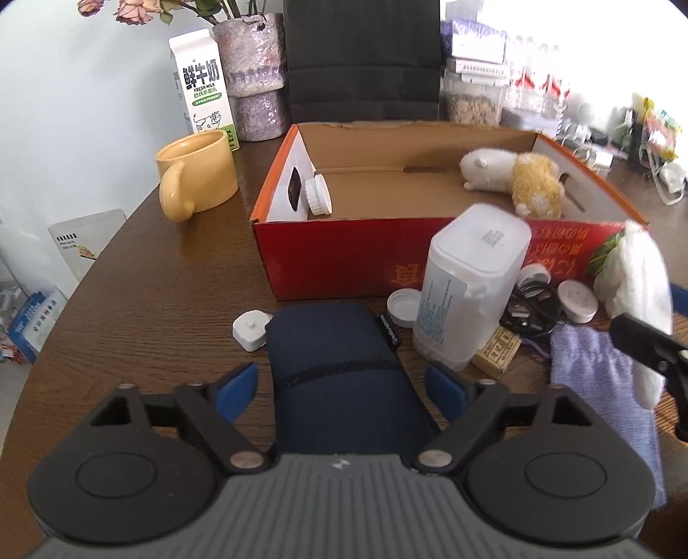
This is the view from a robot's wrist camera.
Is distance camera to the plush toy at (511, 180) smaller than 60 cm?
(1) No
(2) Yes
(2)
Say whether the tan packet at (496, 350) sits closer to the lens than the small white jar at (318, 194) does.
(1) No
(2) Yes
(2)
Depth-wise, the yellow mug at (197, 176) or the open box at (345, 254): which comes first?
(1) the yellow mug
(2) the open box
(2)
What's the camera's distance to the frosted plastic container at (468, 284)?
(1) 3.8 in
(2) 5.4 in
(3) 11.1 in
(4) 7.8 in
(2)
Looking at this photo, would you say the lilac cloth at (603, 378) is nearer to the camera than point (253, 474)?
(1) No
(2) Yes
(1)
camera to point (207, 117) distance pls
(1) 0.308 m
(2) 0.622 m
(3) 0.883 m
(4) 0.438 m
(4)
